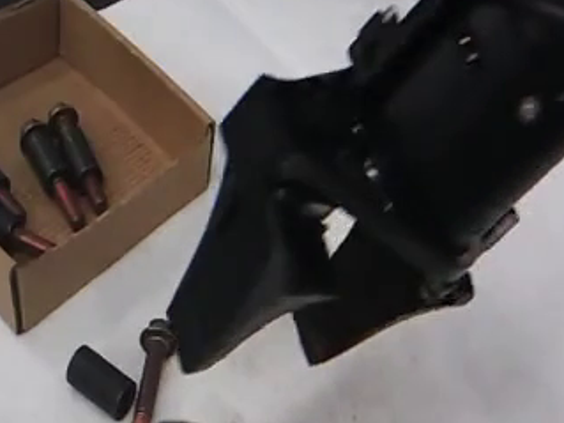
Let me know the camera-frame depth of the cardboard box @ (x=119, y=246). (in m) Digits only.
0.440
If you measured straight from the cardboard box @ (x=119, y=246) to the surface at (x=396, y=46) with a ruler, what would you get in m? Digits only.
0.241
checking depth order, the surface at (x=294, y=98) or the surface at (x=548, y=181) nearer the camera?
surface at (x=294, y=98)
